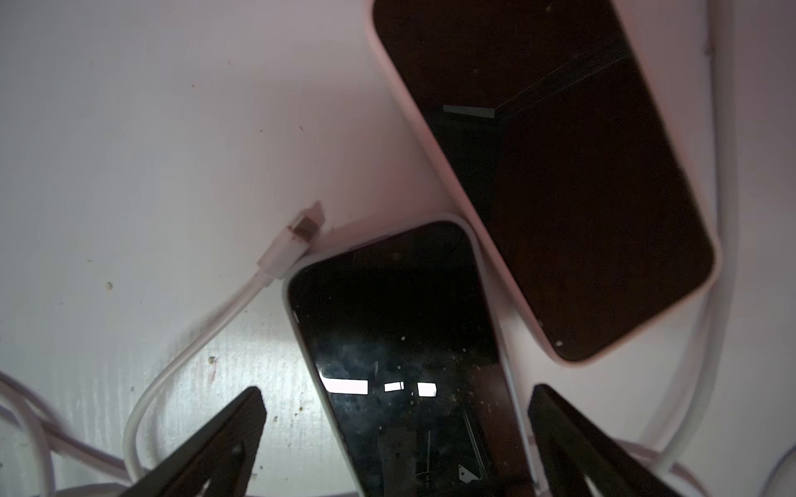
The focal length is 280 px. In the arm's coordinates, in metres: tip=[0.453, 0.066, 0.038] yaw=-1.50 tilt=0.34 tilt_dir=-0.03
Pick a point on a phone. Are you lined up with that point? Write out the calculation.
Phone: at (402, 344)
Spot straight below the gripper: (392, 369)
Offset right in the image: about 0.004 m
Offset up in the image: about 0.011 m
Image right, in the arm's axes = (cos(yaw), sin(yaw)) = (cos(-1.50), sin(-1.50)) = (0.071, -0.997)
Image up, in the arm's axes = (-sin(yaw), cos(yaw)) = (0.997, 0.071)
Move = offset right * image right + offset up * image up = 0.004 * (0.071, -0.997) + 0.011 * (0.997, 0.071) = (0.011, -0.003) m
New position = tip + move = (0.453, 0.066) + (0.011, -0.003) = (0.464, 0.063) m
Length of the move = sqrt(0.011^2 + (-0.003)^2) = 0.011 m
Lined up (within 0.02 m)? 0.011 < 0.02, so yes
